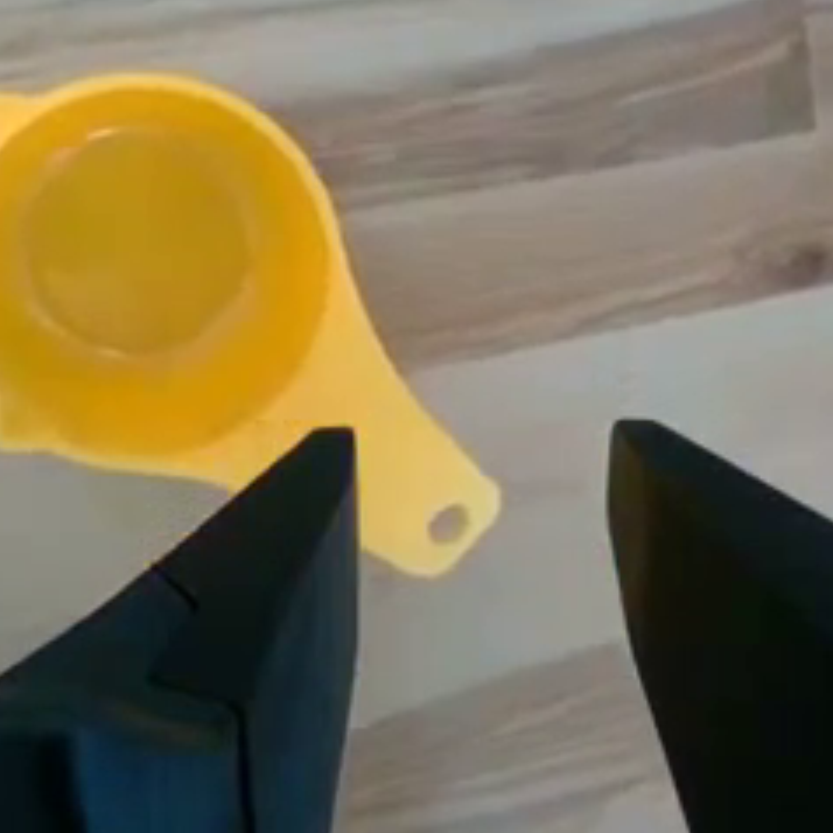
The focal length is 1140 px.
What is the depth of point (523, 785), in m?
0.321
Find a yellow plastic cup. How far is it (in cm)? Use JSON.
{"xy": [169, 309], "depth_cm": 27.2}
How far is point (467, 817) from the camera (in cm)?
31.9
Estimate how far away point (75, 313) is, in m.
0.266
